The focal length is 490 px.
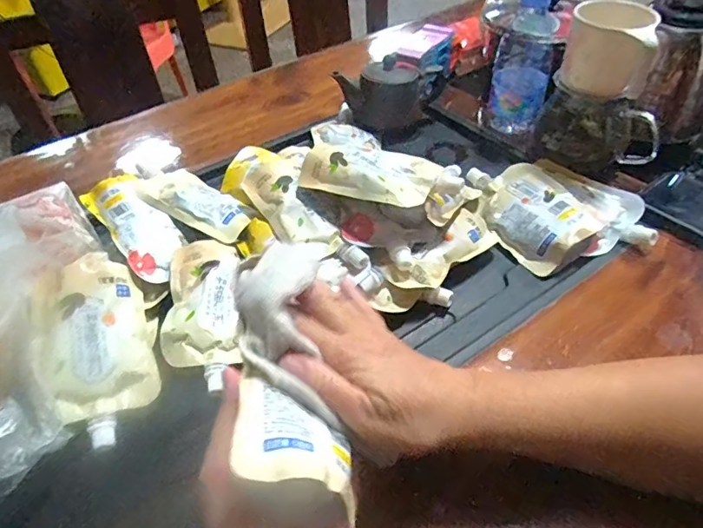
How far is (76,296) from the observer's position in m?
0.404

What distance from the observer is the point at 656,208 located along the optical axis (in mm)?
495

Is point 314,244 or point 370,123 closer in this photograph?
point 314,244

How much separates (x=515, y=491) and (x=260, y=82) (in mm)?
692

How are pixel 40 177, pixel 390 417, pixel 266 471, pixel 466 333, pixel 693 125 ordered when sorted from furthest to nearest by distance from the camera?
pixel 40 177, pixel 693 125, pixel 466 333, pixel 390 417, pixel 266 471

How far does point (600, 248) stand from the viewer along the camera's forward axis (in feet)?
1.584

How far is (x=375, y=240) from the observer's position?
1.502 ft

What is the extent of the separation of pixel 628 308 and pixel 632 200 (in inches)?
5.28

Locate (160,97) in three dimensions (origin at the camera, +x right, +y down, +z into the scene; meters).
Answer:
(-0.423, -0.369, 1.092)

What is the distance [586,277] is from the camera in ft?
1.488

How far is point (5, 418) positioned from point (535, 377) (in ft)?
1.081

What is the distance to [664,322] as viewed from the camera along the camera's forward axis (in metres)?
0.420

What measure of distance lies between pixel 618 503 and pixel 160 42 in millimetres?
1095

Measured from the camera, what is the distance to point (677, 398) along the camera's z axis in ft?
0.953

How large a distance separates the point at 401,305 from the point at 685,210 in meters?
0.312

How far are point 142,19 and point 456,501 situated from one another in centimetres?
105.4

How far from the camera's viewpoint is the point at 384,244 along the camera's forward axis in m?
0.457

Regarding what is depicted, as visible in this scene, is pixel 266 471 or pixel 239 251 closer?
pixel 266 471

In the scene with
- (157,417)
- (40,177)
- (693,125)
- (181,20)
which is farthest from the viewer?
(40,177)

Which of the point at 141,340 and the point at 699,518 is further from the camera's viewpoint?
the point at 141,340

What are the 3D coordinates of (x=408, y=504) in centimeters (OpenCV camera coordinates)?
(3.7, 15.8, 32.2)

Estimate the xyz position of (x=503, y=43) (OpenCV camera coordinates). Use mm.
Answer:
(177, -256, 572)

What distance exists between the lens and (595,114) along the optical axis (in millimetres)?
530
